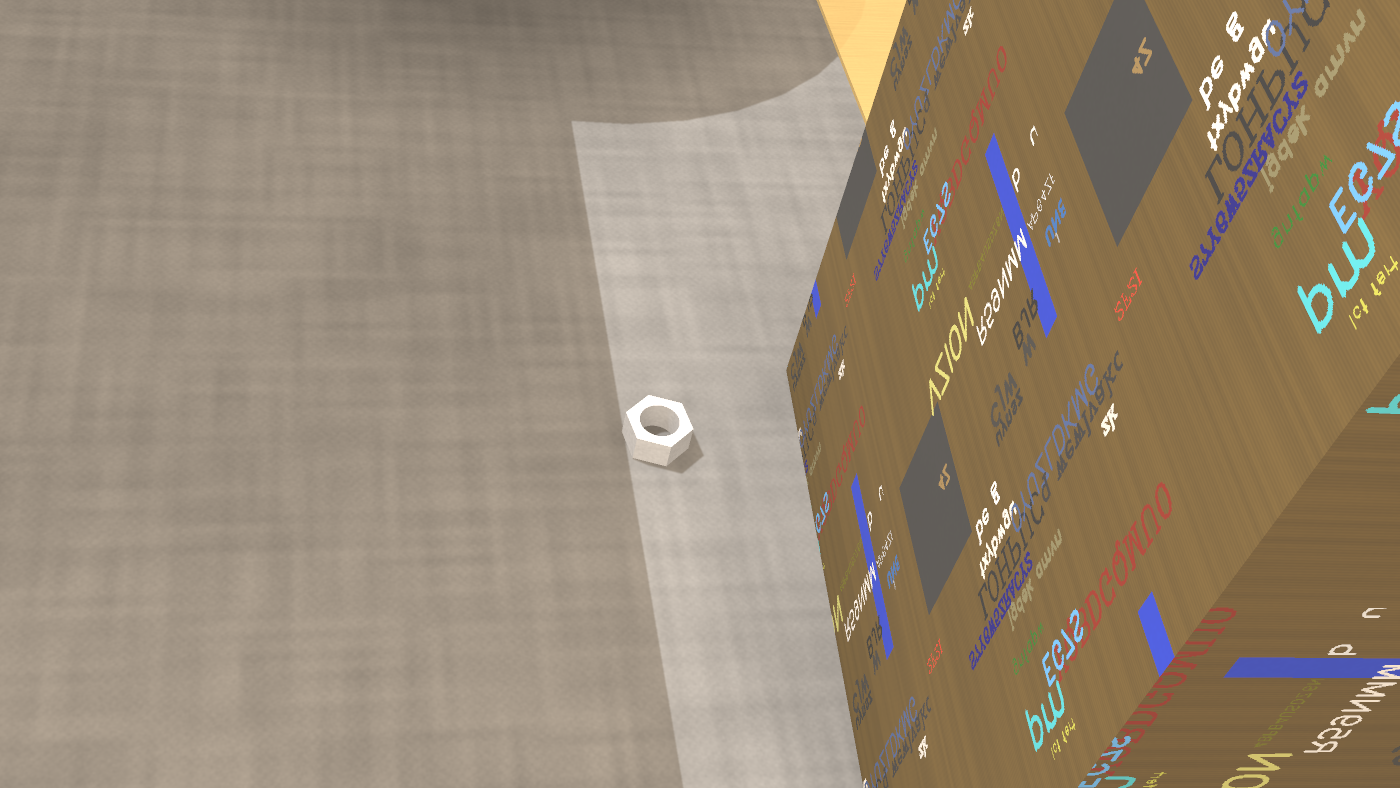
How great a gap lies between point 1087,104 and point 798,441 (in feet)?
0.489

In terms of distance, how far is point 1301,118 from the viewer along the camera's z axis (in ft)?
0.532

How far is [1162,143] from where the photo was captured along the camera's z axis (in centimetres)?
19.1

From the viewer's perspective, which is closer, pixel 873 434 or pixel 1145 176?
pixel 1145 176

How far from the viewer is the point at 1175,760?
0.667 ft

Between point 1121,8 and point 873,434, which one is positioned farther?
point 873,434

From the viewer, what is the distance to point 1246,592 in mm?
174

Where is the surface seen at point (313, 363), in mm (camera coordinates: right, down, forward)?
(-83, -7, 339)

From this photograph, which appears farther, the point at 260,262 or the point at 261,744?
the point at 260,262

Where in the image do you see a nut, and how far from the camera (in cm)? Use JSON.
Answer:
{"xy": [662, 418], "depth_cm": 34.3}

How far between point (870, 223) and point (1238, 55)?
0.132 metres

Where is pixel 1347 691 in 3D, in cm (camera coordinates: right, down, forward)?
(7.9, 3.6, 19.4)

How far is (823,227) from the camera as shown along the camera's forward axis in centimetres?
39.8

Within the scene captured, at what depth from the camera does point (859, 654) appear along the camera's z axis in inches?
11.80

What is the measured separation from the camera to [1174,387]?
18.6cm

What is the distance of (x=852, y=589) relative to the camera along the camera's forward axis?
1.003 ft

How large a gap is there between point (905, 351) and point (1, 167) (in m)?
0.216

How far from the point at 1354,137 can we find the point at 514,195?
0.846ft
